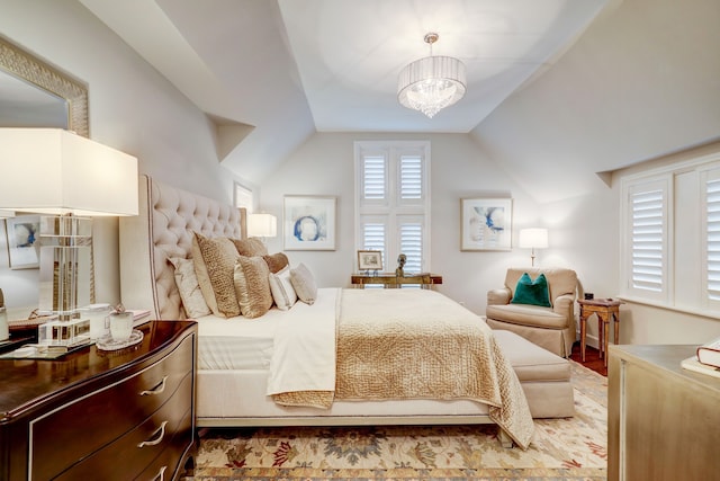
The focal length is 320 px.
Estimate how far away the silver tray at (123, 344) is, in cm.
120.9
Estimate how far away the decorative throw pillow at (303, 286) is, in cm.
243.2
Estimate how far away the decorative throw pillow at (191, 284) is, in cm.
202.5
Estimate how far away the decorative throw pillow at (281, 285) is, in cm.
222.3
